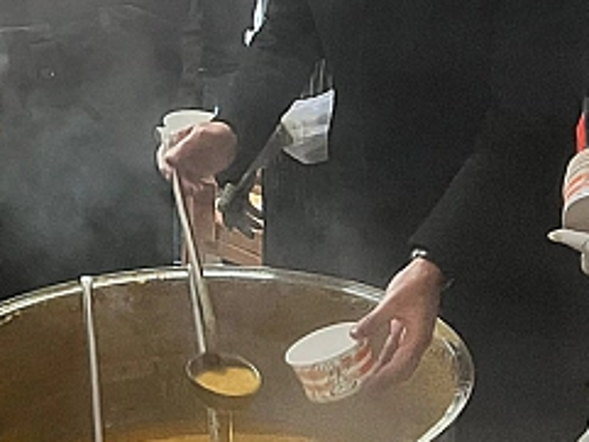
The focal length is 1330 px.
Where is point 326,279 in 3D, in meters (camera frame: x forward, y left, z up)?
(1.27, -0.03, -0.05)

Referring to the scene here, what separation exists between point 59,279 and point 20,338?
13.7 inches

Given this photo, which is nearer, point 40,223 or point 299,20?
point 299,20

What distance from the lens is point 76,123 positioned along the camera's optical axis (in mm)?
1617

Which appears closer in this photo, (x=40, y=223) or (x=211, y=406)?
(x=211, y=406)

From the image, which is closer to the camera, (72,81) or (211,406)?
(211,406)

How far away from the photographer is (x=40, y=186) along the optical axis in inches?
65.8

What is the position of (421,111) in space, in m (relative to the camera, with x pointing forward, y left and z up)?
(1.30, -0.12, 0.11)

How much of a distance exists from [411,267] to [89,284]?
0.32 m

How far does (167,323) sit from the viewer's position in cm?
137

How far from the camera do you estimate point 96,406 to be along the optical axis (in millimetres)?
1312

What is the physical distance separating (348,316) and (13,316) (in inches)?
12.6

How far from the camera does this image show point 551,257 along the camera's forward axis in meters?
1.25

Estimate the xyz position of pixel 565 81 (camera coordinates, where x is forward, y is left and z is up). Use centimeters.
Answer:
(122, -24, 13)

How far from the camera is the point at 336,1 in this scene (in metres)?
1.32

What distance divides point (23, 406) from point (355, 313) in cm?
35

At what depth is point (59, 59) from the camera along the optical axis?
63.5 inches

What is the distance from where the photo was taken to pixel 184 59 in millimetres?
1499

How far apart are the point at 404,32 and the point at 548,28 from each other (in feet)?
0.46

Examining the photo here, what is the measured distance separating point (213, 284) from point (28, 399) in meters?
0.22

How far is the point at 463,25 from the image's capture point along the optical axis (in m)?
1.26
